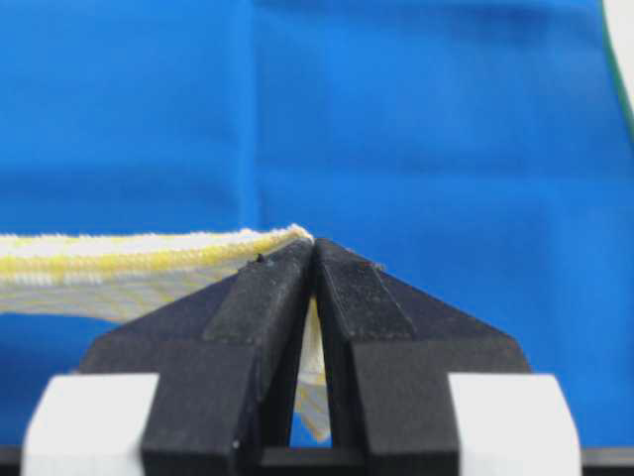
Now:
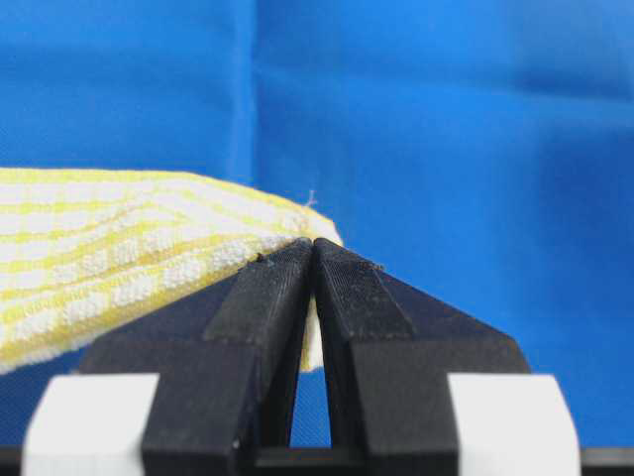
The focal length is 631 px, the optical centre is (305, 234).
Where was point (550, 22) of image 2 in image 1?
[509, 113]
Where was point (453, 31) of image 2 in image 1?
[423, 128]
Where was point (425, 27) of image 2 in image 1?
[399, 127]
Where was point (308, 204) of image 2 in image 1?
hidden
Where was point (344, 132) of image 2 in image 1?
[332, 226]
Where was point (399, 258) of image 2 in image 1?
hidden
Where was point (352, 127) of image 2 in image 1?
[339, 221]
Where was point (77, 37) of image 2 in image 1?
[108, 160]
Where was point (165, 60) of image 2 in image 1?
[181, 175]
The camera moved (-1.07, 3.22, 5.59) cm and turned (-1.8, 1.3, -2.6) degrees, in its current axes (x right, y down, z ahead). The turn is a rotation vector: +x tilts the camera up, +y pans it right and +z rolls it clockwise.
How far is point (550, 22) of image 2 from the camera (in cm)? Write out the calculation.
Same point in image 1: (509, 113)
Lens distortion: small
With the camera's turn undone = (509, 113) rotated by (1.8, -1.3, 2.6) degrees = (500, 102)
Shift in y = 102 − 22 = 80 px
Pixels from centre = 102 − 234 = -132 px
Depth = (focal length × move down − pixels from centre × move ahead) ÷ shift = (631 × 3.22 − (-132) × 5.59) ÷ 80 = (2031.82 − (-737.88)) ÷ 80 = 2769.7 ÷ 80 = 34.6 cm
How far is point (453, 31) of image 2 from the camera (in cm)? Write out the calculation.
Same point in image 1: (423, 128)
Lens distortion: small
With the camera's turn undone = (423, 128) rotated by (1.8, -1.3, 2.6) degrees = (414, 113)
Shift in y = 113 − 31 = 82 px
Pixels from centre = 113 − 234 = -121 px
Depth = (focal length × move down − pixels from centre × move ahead) ÷ shift = (631 × 3.22 − (-121) × 5.59) ÷ 82 = (2031.82 − (-676.39)) ÷ 82 = 2708.21 ÷ 82 = 33.0 cm
